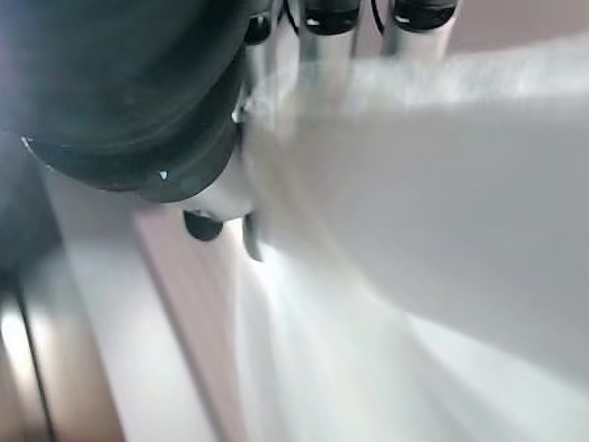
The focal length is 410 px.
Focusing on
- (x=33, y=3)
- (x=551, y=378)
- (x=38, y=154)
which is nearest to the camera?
(x=33, y=3)

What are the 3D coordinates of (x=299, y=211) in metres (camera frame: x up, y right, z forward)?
(0.004, 0.002, 0.163)

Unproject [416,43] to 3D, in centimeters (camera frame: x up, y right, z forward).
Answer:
(4.8, 3.2, 11.6)

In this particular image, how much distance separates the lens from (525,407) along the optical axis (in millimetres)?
198

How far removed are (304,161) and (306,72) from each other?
3.8 cm

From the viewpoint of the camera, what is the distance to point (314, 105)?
13.3 cm

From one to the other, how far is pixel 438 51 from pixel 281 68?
4.5cm

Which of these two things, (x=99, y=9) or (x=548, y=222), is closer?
(x=99, y=9)

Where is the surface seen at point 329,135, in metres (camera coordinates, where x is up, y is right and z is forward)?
(0.032, 0.013, 0.157)

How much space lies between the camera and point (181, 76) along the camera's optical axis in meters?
0.061

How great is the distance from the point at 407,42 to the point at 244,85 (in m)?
0.045

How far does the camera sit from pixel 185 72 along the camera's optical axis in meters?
0.060

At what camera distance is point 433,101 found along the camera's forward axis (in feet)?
0.773

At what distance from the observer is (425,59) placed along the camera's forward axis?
0.401ft

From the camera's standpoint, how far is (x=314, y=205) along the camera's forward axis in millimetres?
161

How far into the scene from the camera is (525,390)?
0.192 meters

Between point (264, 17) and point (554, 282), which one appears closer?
point (264, 17)

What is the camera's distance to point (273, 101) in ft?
0.401

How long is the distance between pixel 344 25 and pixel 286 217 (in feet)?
0.254

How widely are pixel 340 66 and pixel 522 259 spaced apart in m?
0.135

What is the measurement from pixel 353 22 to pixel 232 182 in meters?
0.056

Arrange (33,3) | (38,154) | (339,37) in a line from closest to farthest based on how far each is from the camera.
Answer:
(33,3) → (38,154) → (339,37)

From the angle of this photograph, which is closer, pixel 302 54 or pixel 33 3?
pixel 33 3
